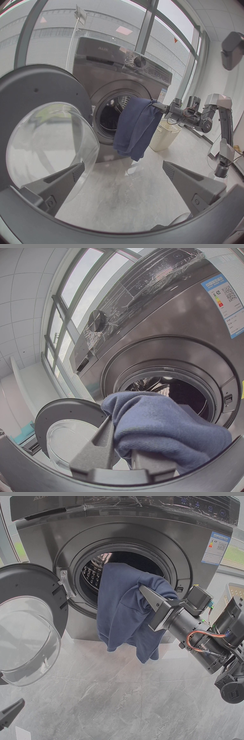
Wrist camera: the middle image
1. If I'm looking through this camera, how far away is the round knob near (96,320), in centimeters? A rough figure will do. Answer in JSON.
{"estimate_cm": 19}
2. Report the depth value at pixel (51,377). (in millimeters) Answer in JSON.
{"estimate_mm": 2976}
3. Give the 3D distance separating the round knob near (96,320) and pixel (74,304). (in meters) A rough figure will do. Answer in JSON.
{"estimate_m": 1.68}
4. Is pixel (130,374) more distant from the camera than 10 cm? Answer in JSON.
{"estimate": true}
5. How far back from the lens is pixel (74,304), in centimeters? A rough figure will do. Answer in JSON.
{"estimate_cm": 121}
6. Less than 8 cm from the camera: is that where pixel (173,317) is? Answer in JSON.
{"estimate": false}
